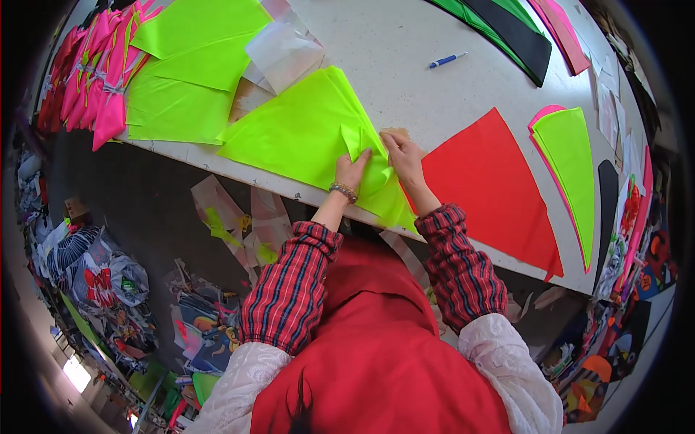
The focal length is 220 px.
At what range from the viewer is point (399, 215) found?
0.52 meters

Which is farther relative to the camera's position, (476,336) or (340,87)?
(340,87)

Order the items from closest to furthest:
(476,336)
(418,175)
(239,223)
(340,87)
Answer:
(476,336) → (418,175) → (340,87) → (239,223)

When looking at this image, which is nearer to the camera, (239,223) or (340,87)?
(340,87)

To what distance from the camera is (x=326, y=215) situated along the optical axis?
1.296 ft

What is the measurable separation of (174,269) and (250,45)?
184.2 centimetres

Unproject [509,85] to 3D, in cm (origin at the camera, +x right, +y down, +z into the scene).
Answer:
(46.2, -35.3, 42.0)

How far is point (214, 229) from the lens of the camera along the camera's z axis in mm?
1308

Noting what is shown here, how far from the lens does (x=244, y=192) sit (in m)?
1.26

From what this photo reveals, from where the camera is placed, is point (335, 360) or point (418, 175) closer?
point (335, 360)

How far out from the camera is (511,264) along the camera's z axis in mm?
585

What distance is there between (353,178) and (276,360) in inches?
13.11

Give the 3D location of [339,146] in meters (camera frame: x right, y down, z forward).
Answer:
(-0.009, -0.143, 0.475)

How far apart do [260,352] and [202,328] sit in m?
1.79

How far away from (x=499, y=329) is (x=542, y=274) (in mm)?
716

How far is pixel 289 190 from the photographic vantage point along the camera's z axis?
50.6cm

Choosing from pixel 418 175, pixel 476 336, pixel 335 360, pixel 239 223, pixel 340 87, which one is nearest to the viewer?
pixel 335 360

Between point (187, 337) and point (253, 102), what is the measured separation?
214.4 centimetres

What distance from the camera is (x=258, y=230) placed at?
4.347 ft

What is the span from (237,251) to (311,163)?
3.708 feet

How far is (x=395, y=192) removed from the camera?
0.51m

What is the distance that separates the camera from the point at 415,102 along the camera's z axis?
1.477 feet

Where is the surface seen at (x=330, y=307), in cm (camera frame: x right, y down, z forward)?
(-2.6, 18.6, 40.6)
